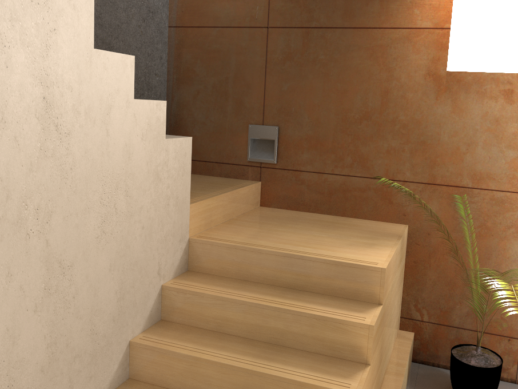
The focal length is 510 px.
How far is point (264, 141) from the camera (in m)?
3.576
